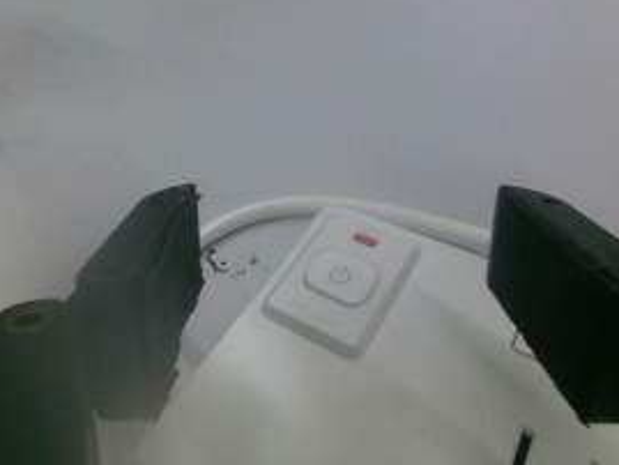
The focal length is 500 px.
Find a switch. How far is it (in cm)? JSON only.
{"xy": [341, 279], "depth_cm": 13.1}
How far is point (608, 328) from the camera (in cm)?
6.7
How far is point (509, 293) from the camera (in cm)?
9.9
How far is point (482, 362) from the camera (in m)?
0.112
